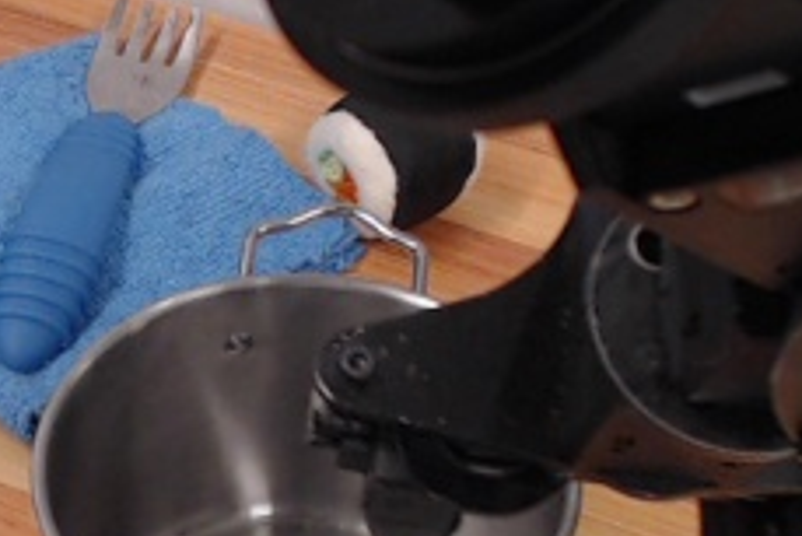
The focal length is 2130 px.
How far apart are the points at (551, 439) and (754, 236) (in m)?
0.12
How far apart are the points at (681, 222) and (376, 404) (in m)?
0.12
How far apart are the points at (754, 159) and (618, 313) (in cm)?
8.7
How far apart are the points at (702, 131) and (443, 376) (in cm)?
12.8
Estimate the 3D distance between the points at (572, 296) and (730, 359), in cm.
7.2
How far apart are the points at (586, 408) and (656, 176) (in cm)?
10.5
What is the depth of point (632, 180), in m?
0.20
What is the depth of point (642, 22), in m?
0.15
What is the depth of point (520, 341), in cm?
32.0
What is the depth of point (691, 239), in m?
0.20
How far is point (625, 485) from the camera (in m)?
0.31
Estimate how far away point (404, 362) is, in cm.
31.9
